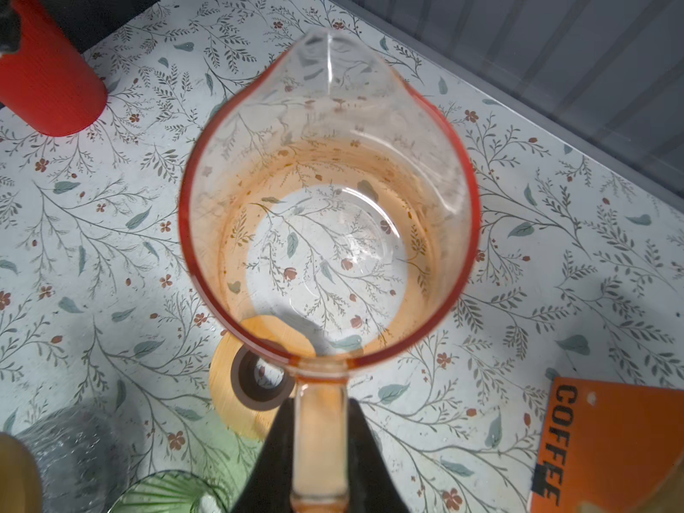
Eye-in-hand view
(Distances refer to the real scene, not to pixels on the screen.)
Going straight from point <408, 372> to point <205, 92> covers 42.2 centimeters.
The distance from the camera to point <441, 37> comes out to 43.4 centimeters.
Between point <408, 372> and point <652, 135>, the one closer to the camera is point <408, 372>.
Point <205, 92> appears at a camera distance of 38.6 centimeters.
Point <133, 129> is at a depth of 36.3 centimeters.
The direct distance between point <181, 92> and point <652, 135> works out to 59.6 centimeters.
